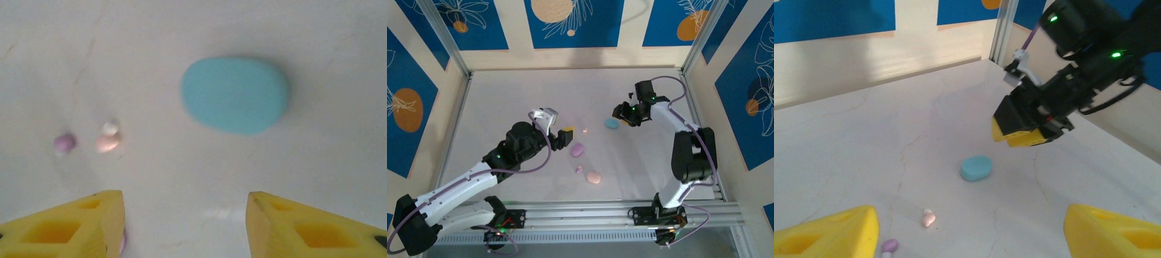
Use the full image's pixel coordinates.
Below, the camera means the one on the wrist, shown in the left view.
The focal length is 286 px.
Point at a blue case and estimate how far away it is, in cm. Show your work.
Location: (235, 94)
Edge pixels: (181, 92), (288, 97)
Span in the image = √((288 - 181)² + (97 - 92)²) = 107 px
Real span ≈ 6.0 cm
Distance from the camera = focal length × real span / span in the image = 286 × 6.0 / 107 = 16.0 cm
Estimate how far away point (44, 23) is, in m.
0.272
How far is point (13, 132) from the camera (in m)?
0.350
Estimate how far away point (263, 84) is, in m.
0.142
